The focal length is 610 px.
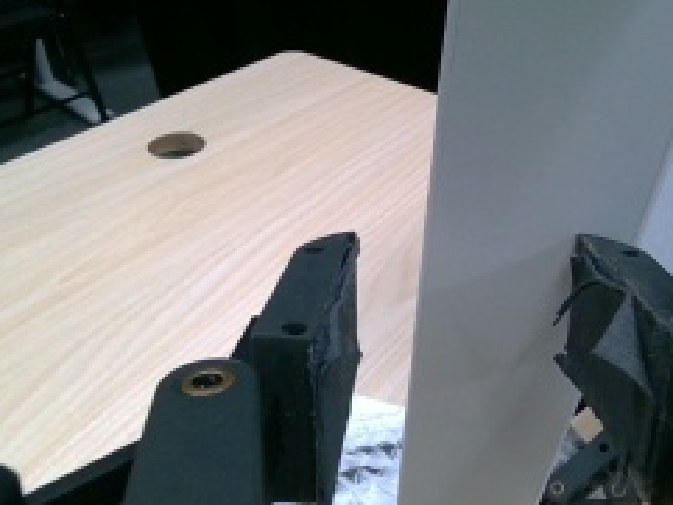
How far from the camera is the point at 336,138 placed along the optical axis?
0.577 m

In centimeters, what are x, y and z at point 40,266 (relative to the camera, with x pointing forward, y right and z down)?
(43.3, -19.6, 0.9)

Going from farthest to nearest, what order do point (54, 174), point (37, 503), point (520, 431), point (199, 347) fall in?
point (54, 174), point (199, 347), point (520, 431), point (37, 503)

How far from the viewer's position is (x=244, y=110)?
621mm

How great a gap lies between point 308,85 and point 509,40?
1.946 feet

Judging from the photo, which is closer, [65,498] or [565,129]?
[65,498]

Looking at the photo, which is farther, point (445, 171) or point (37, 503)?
point (445, 171)

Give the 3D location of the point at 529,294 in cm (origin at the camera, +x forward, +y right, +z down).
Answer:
(12.8, 4.2, 0.9)

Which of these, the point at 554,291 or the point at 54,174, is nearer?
the point at 554,291

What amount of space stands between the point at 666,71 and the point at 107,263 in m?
0.399

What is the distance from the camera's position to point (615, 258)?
0.089m

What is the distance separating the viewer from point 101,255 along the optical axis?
44.1cm

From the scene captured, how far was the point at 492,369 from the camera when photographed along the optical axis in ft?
0.463

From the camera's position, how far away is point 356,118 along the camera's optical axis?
1.995 feet

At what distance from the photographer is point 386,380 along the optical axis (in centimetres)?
34.6

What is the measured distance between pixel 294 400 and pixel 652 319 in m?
0.046

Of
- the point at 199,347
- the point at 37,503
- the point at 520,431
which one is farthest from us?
the point at 199,347

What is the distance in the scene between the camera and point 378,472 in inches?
10.78

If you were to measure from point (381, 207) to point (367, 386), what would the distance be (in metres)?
0.180

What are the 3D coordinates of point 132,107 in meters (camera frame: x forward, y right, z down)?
(1.965, -0.619, -0.448)

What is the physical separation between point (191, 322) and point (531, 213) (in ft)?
0.997

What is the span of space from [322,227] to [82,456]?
223mm

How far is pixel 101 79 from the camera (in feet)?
7.034
